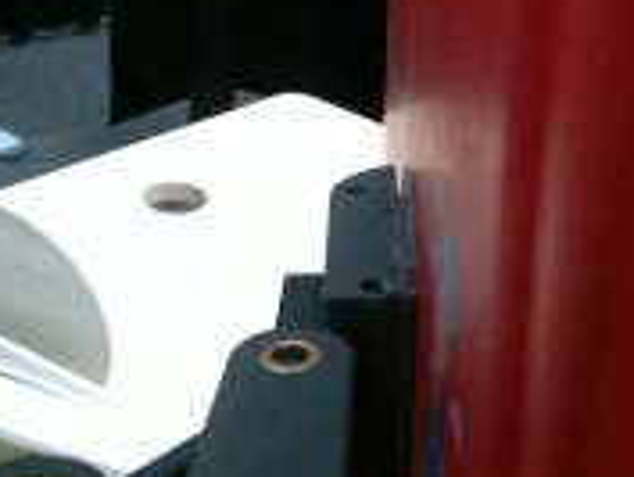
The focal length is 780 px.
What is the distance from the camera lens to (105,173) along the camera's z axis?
0.616 meters

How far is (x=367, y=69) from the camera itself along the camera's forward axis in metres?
1.798

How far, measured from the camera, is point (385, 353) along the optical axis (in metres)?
0.096

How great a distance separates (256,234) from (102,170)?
14.3 cm

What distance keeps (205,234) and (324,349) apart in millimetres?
483

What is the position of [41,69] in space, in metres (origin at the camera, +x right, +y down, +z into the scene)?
(-0.871, -0.537, 2.500)

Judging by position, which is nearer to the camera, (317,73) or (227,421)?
(227,421)

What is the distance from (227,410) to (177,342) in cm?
39.6

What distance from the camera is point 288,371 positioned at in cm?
8.0

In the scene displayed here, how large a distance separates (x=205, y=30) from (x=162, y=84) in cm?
16.5

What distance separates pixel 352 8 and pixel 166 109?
61.7 cm

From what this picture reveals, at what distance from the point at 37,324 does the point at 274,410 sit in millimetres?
190

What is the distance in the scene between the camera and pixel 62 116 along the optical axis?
7.352 ft

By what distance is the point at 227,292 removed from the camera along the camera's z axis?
50.6 centimetres

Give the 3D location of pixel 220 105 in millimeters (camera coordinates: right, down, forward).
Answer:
(-240, -336, 1968)

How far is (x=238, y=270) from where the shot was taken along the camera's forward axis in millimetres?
527

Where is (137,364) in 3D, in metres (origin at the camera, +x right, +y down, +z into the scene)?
(-0.097, 0.068, 0.442)

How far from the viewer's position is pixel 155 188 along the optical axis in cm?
60.4

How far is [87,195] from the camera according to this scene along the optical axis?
585 mm

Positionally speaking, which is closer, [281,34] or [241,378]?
[241,378]
